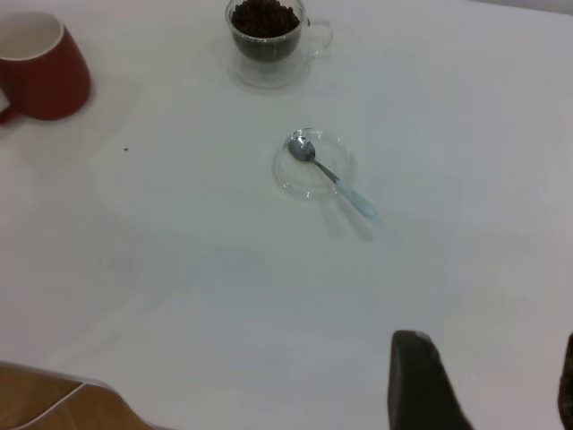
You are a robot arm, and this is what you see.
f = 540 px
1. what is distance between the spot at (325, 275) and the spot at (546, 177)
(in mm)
That's roughly 258 millimeters.
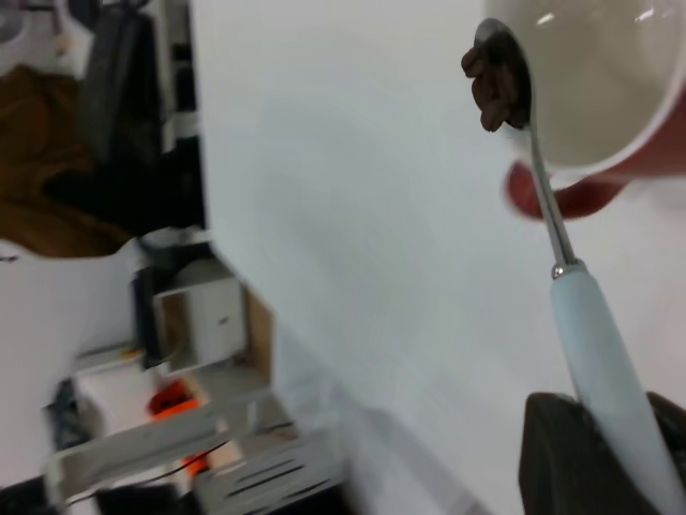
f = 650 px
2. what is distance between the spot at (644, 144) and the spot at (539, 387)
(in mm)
That's roughly 207 millimeters.
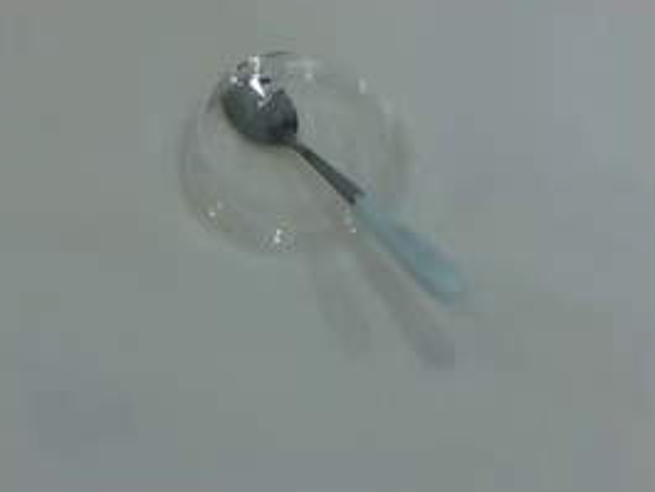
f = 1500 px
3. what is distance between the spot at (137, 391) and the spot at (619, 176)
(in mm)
That's roughly 202 millimeters.
